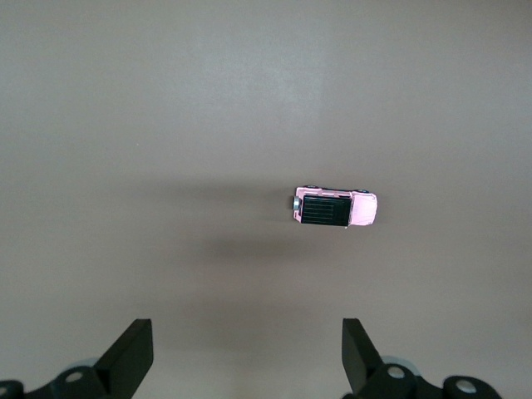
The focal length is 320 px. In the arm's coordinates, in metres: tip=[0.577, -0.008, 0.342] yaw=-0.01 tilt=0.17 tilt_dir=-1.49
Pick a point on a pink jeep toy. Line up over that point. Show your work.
Pink jeep toy: pixel (318, 205)
Where the gripper would land: (258, 186)
Offset right in the picture ≈ 0.086 m
Offset up in the picture ≈ -0.021 m
Picture right, in the arm's axes = (cos(yaw), sin(yaw)) = (cos(-0.01), sin(-0.01)) = (1.000, -0.010)
Picture up, in the arm's axes = (-sin(yaw), cos(yaw)) = (0.010, 1.000)
Move = offset right * picture right + offset up * picture up = 0.086 * (1.000, -0.010) + (-0.021) * (0.010, 1.000) = (0.086, -0.022) m
Goal = tip + move = (0.577, -0.008) + (0.086, -0.022) = (0.663, -0.030) m
Distance to move = sqrt(0.086^2 + (-0.022)^2) = 0.089 m
Lined up already (within 0.02 m)? 0.089 >= 0.02, so no
